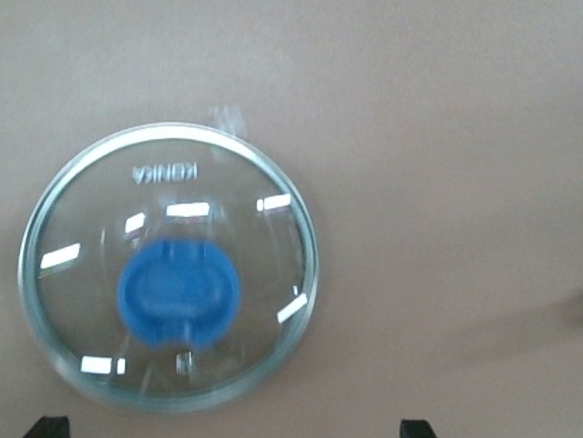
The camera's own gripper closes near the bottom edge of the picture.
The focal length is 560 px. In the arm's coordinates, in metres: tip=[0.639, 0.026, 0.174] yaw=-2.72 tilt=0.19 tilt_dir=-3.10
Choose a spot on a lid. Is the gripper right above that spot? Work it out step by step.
Lid: at (168, 256)
Where the gripper would land: (205, 286)
Gap right in the image ≈ -0.020 m
Gap up in the image ≈ 0.017 m
Image right, in the arm's axes = (cos(yaw), sin(yaw)) = (cos(-2.72), sin(-2.72)) = (-0.912, -0.409)
Image up, in the arm's axes = (-sin(yaw), cos(yaw)) = (0.409, -0.912)
Move = gap right × image right + gap up × image up = -0.020 × (-0.912, -0.409) + 0.017 × (0.409, -0.912) = (0.025, -0.007) m
Target = tip + move = (0.639, 0.026) + (0.025, -0.007) = (0.664, 0.019) m
Length of the move = √(0.025² + (-0.007)²) = 0.026 m
Lined up (within 0.02 m)? 0.026 ≥ 0.02, so no
